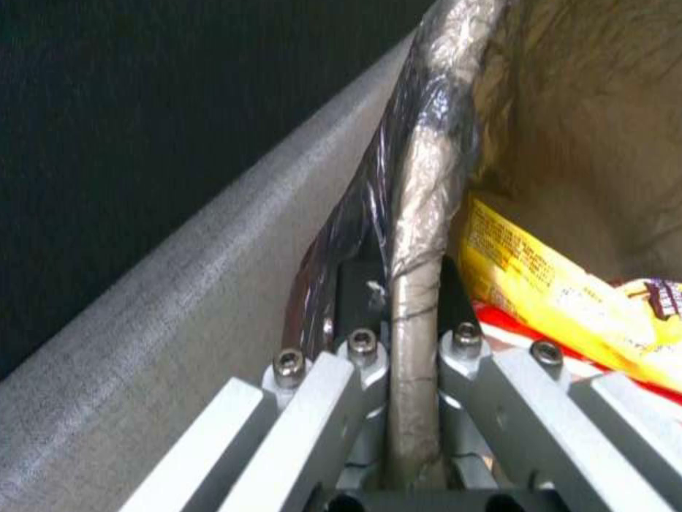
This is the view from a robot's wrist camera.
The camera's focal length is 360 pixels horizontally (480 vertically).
Question: The yellow wrapper near x=571, y=298: less than 20 in from camera? Write 1 for yes and 0 for no.
Answer: 1

Question: I want to know how far the point at x=180, y=36 is from the camera.
Answer: 7.7 in

Question: Depth of the point at x=417, y=452 from the viewer?
Answer: 3.6 in

Question: Check which of the point at x=451, y=142 and the point at x=566, y=462 is farther from the camera.
Answer: the point at x=451, y=142

Question: Estimate how far from the lens the point at x=290, y=31 is.
Answer: 10.1 in

Question: Kindly provide the distance between the point at x=290, y=31 and the yellow wrapper near x=571, y=298.
Answer: 8.9 in

Question: need distance the point at x=549, y=484 to the point at x=283, y=169
Answer: 10.1 in

Question: What's the camera's distance to the point at x=283, y=169?
Answer: 11.5 in

